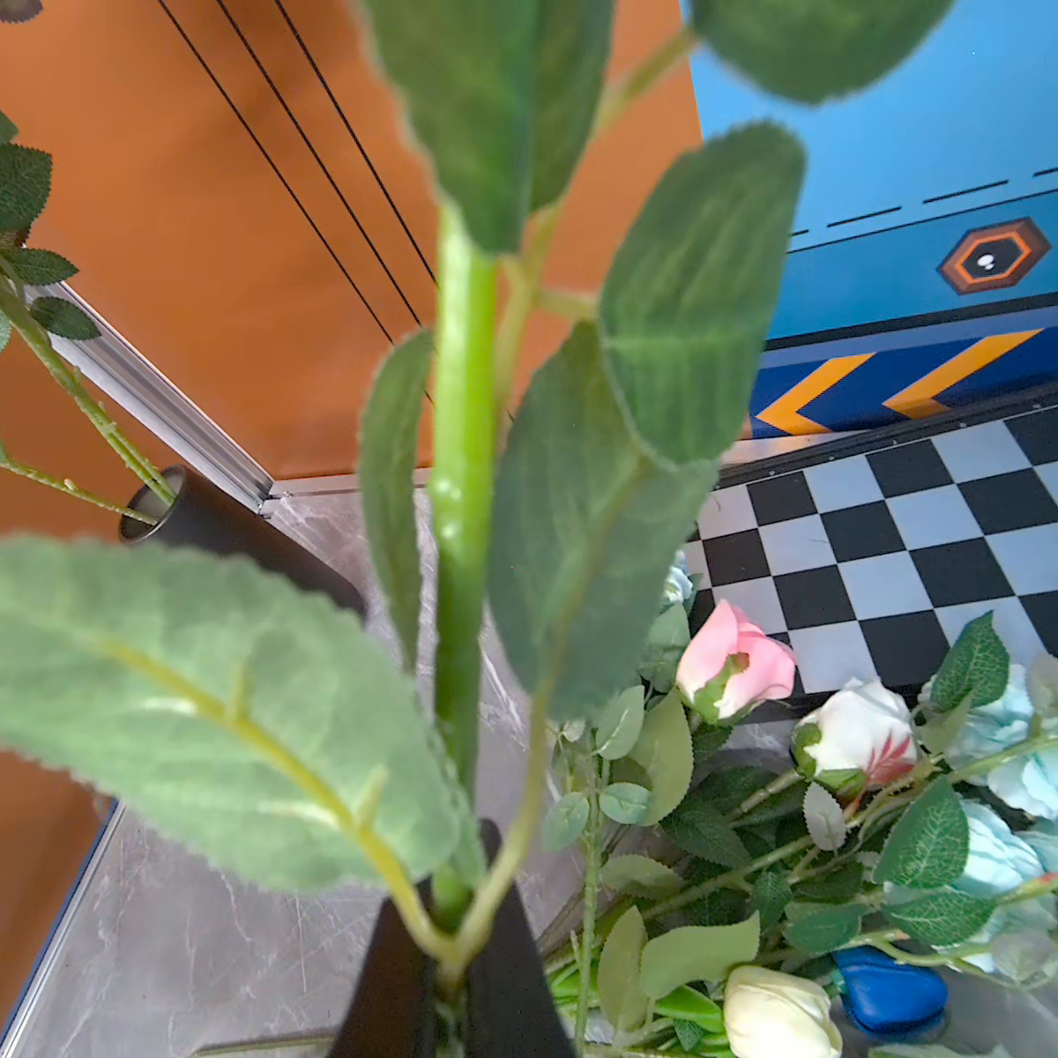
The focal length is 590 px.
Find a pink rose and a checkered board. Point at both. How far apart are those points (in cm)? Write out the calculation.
Pink rose: pixel (729, 648), depth ≈ 31.6 cm
Checkered board: pixel (1024, 509), depth ≈ 32.8 cm
Offset in the image plane ≈ 18.2 cm
Depth offset = 32.8 - 31.6 = 1.2 cm
Distance = √(offset in the image plane² + depth offset²) = √(18.2² + 1.2²) = 18.2 cm
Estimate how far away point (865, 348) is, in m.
0.41
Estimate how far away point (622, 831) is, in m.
0.33
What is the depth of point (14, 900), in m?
0.57
